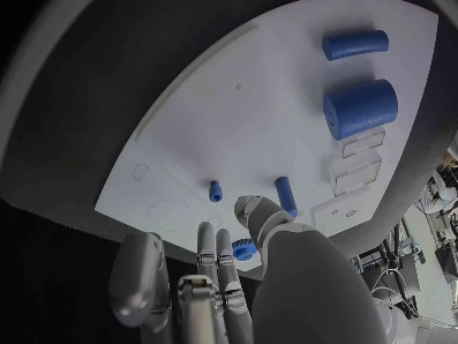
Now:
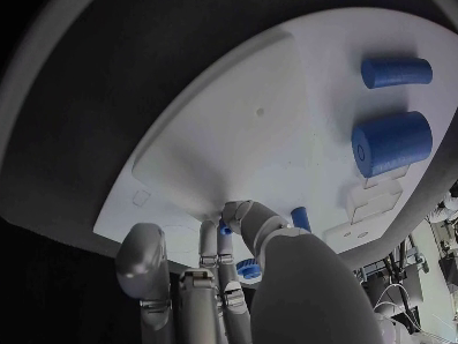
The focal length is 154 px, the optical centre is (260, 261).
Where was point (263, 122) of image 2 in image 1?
[242, 96]
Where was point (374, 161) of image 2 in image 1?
[341, 121]
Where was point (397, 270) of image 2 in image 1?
[392, 258]
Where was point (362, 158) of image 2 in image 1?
[333, 123]
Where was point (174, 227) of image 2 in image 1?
[171, 203]
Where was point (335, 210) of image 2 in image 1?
[319, 184]
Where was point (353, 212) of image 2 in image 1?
[335, 183]
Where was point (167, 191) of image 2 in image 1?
[164, 160]
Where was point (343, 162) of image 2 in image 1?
[319, 133]
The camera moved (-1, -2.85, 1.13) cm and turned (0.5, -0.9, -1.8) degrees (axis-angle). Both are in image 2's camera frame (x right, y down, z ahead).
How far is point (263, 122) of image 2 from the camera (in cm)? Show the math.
Match in image 1: (242, 96)
Lens distortion: too large to triangulate
Estimated depth: about 7.1 cm
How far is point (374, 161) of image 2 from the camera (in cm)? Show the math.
Match in image 1: (341, 121)
Lens distortion: too large to triangulate
Estimated depth: about 7.8 cm
